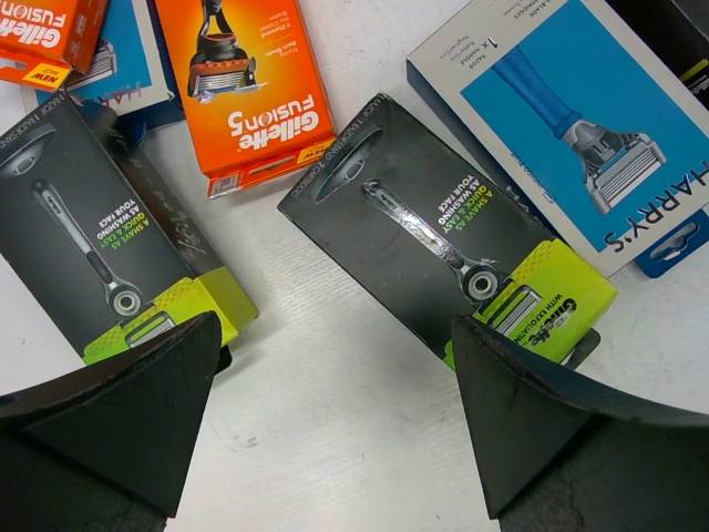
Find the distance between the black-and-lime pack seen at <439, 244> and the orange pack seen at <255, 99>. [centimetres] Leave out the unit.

16.7

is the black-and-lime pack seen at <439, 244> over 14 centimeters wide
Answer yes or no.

No

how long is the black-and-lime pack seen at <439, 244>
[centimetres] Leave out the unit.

18.5

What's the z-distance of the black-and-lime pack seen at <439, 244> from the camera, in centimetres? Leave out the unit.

25.6

